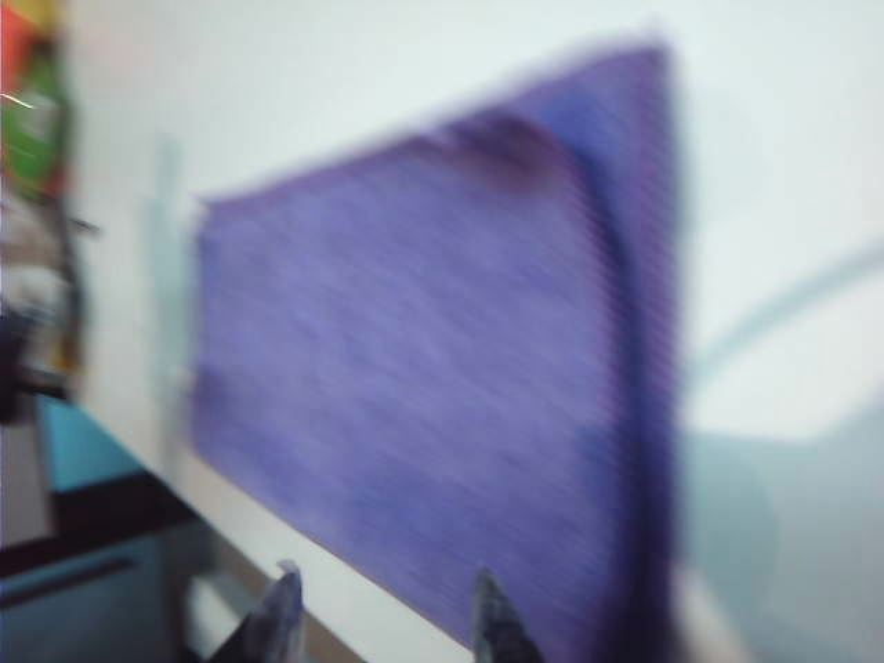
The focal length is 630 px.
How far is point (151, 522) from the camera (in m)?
2.966
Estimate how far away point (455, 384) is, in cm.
18.1
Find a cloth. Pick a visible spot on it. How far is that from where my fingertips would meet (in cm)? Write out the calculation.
Where the fingertips would meet: pixel (391, 574), depth ≈ 9.6 cm
Cloth: pixel (442, 347), depth ≈ 18.5 cm
Forward = object depth - fingertip depth = 18.5 - 9.6 = 8.9 cm
Right of the fingertips ≈ 0.7 cm
Down from the fingertips ≈ -3.2 cm
Straight-line distance = sqrt(forward^2 + right^2 + down^2) = sqrt(8.9^2 + 0.7^2 + (-3.2)^2) = 9.5 cm
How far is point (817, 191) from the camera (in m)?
0.100
